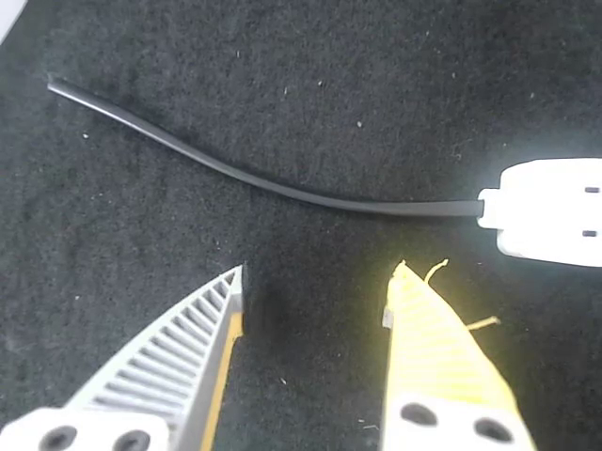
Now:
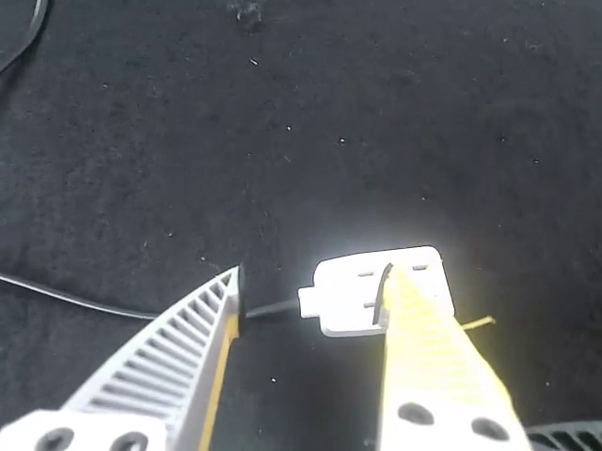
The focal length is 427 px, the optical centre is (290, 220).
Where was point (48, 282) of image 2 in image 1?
[164, 126]
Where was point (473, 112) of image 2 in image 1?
out of view
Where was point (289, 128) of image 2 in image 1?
out of view
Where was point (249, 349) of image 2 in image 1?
[405, 252]
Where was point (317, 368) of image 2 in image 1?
[485, 290]
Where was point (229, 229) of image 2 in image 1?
[398, 89]
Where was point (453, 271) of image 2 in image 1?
out of view
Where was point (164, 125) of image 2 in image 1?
out of view
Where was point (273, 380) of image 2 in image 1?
hidden
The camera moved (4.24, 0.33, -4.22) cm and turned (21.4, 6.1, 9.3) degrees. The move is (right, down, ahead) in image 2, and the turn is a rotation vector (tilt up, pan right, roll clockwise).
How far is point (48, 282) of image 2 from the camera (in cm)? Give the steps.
In image 1: (164, 126)
Lens distortion: small
Without the rotation = (164, 126) rotated by (-21.4, -6.1, -9.3) degrees = (112, 313)
Shift in x = 112 - 48 = 64 px
Pixels from centre = 112 - 290 = -178 px
Depth = (focal length * move right - pixels from centre * move ahead) / shift = (427 * 4.24 - (-178) * (-4.22)) / 64 = (1810.48 - 751.16) / 64 = 1059.32 / 64 = 16.6 cm
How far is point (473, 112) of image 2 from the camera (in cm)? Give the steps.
In image 1: out of view, so can't triangulate
Estimated depth: about 22.0 cm
